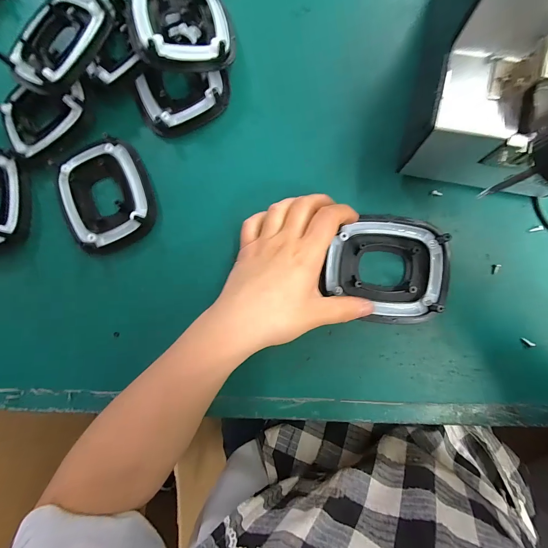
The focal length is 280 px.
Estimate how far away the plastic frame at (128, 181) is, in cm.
28.4
